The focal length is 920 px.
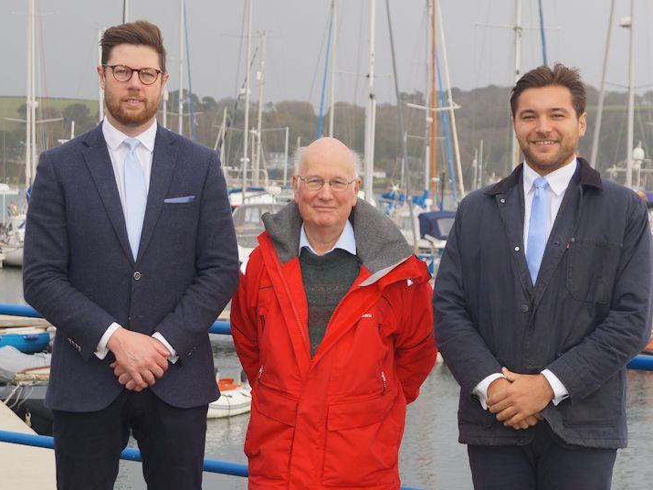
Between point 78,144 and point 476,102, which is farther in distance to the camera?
point 476,102

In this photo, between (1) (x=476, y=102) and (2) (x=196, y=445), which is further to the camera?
(1) (x=476, y=102)

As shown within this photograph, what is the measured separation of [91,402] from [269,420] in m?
0.52

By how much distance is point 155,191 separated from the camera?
2.74 metres

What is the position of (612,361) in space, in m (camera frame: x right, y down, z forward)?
(0.78, 0.32, 2.48)

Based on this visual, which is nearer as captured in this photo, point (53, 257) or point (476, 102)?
point (53, 257)

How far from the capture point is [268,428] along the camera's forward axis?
2755 millimetres

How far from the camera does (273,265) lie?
9.20 ft

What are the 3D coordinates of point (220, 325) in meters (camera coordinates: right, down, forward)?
(-0.38, 0.29, 3.31)

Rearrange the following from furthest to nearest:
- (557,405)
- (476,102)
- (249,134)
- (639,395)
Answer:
1. (249,134)
2. (476,102)
3. (639,395)
4. (557,405)

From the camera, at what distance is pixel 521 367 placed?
2567 millimetres

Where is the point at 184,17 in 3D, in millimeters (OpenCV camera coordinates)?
(-6280, -10005, 40432)

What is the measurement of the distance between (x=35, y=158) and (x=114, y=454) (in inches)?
1552

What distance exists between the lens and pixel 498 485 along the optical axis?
8.48 ft

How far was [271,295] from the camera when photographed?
2790mm

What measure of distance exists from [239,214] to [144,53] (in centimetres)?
2365

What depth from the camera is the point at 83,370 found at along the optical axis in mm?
2691

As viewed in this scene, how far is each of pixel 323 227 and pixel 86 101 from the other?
47.1 meters

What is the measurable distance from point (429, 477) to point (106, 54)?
42.2ft

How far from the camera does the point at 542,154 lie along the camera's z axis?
2.66 m

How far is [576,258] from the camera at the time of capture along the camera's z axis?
101 inches

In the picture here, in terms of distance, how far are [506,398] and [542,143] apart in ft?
2.45

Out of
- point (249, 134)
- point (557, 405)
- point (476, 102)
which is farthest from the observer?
point (249, 134)
